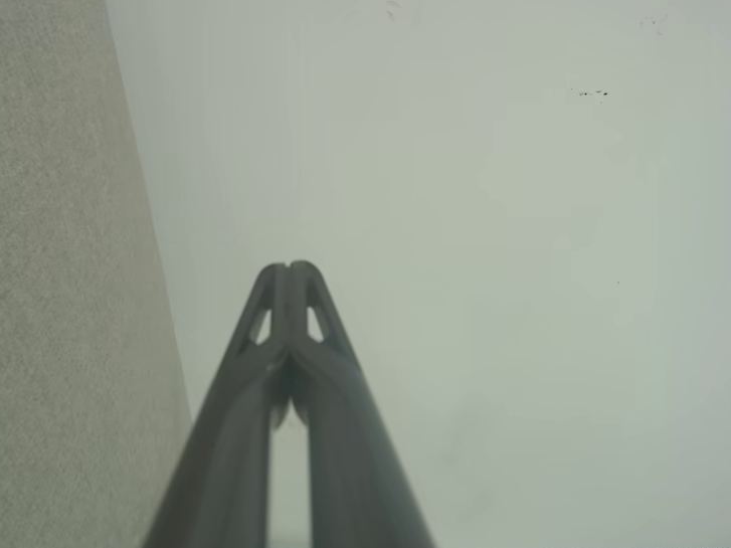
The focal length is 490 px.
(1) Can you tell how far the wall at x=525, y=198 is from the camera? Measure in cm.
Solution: 69.5 centimeters, roughly.
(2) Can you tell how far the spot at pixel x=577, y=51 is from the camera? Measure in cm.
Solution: 58.5 centimeters, roughly.
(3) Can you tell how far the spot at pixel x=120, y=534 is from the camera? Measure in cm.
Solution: 33.2 centimeters, roughly.
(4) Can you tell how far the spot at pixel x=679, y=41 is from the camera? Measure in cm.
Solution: 59.0 centimeters, roughly.
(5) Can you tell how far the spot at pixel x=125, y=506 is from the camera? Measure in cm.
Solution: 34.1 centimeters, roughly.
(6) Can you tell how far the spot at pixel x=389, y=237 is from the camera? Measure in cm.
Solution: 70.6 centimeters, roughly.
